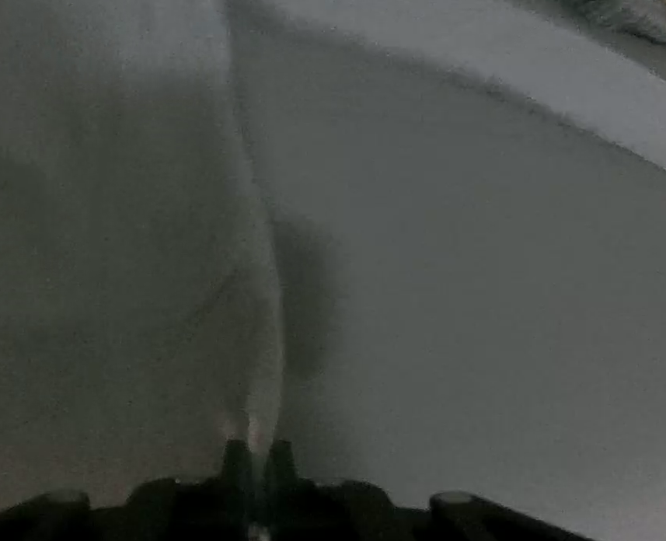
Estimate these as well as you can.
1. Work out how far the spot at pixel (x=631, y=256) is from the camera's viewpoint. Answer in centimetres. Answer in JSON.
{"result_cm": 27}
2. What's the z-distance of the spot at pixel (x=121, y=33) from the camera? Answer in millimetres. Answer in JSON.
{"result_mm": 306}
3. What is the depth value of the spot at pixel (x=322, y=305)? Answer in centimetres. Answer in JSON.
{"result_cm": 23}
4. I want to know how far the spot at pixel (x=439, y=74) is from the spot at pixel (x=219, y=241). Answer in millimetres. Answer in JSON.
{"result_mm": 174}
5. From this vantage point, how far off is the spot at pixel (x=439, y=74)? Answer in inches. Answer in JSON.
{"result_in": 13}
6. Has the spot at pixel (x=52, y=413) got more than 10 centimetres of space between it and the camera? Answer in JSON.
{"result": true}
